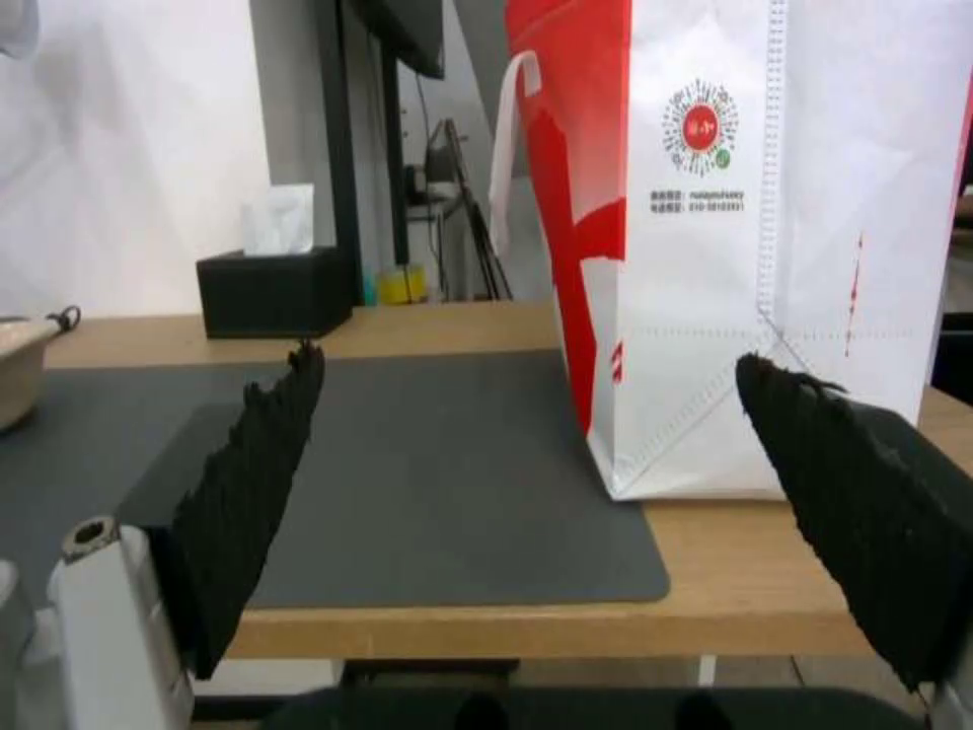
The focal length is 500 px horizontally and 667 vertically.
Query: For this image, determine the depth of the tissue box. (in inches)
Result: 29.6 in
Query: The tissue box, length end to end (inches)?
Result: 9.1 in
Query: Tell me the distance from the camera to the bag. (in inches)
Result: 12.4 in
